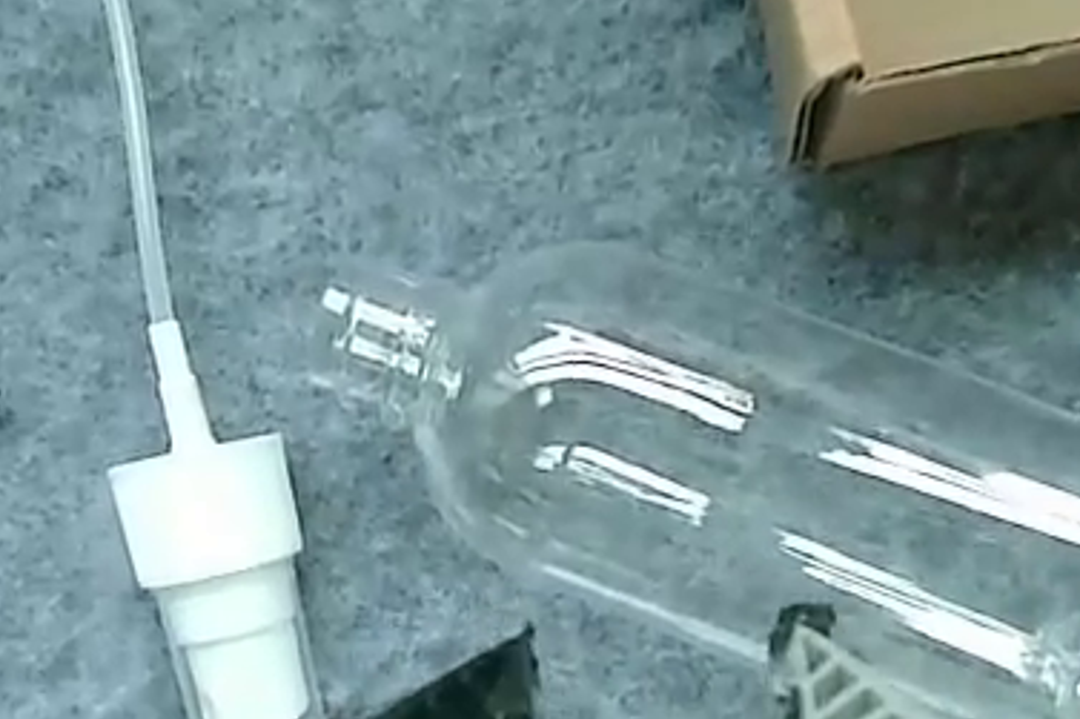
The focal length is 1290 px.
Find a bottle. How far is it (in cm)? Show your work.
Location: (666, 445)
Edge pixels: (727, 651), (853, 334)
Size in the image = sqrt((853 - 727)^2 + (651 - 334)^2) = 341 px
Real size ≈ 4.6 cm
Distance = focal length * real size / size in the image = 1290 * 4.6 / 341 = 17.4 cm
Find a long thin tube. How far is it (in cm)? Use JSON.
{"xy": [130, 75], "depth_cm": 17.0}
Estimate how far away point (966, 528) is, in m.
0.170
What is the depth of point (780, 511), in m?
0.173
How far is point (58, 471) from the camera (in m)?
0.185
